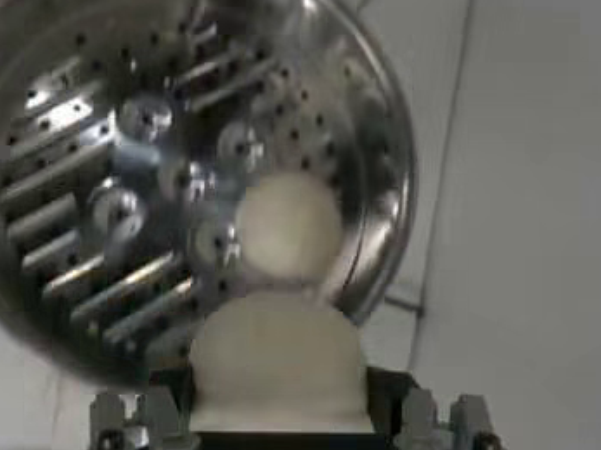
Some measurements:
Between point (x=200, y=303) and point (x=565, y=237), which is nearer the lens? Tell me briefly.
Answer:
Pretty sure it's point (x=200, y=303).
How far from the camera would you say point (x=534, y=218) is? Tell me briefly.
Answer:
It's 26.3 in away.
What is the distance between the camera and point (x=374, y=94)? Tell me briefly.
Answer:
Its depth is about 15.5 in.
is point (x=212, y=104) closer than 7 in to the camera
Yes or no?
Answer:
No.
